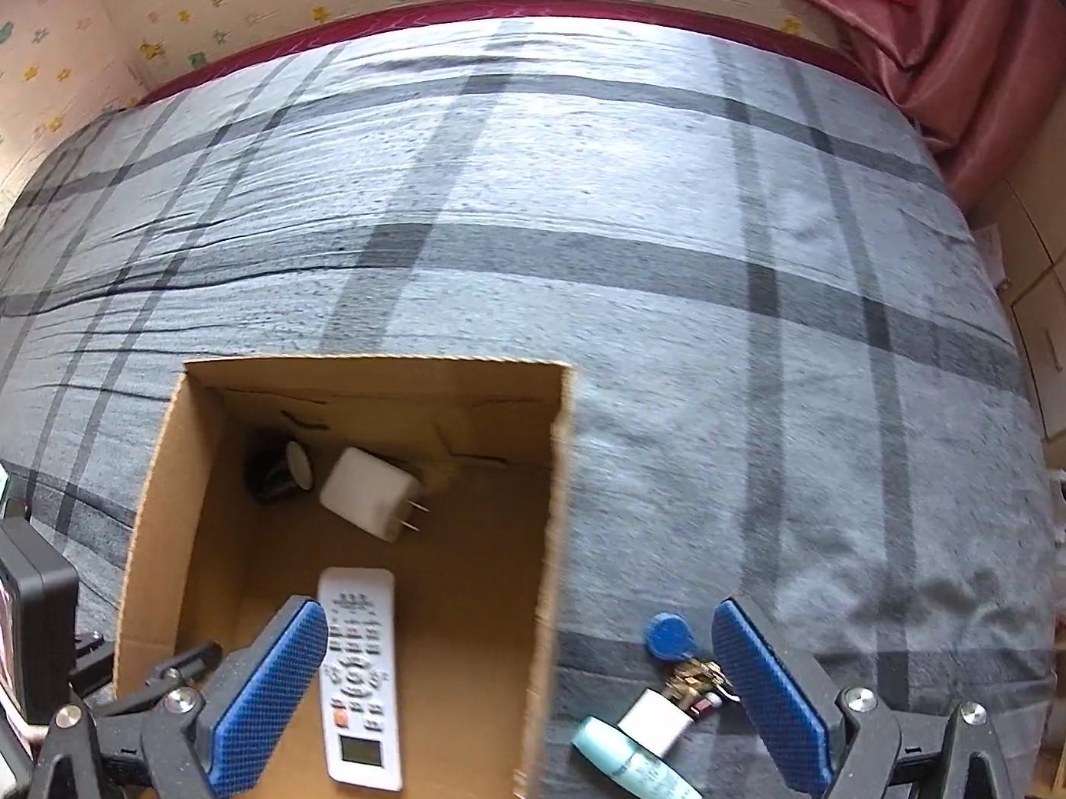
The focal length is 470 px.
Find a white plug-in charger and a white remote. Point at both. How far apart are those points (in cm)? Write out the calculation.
White plug-in charger: at (363, 490), depth ≈ 26.9 cm
White remote: at (355, 597), depth ≈ 24.9 cm
Difference in the image plane ≈ 6.0 cm
Depth difference = 26.9 - 24.9 = 2.0 cm
Total distance = sqrt(difference in the image plane^2 + depth difference^2) = sqrt(6.0^2 + 2.0^2) = 6.3 cm
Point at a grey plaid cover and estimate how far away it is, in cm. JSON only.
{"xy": [745, 252], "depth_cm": 33.7}
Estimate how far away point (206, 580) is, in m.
0.236
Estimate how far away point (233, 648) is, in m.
0.259
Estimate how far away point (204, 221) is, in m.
0.425
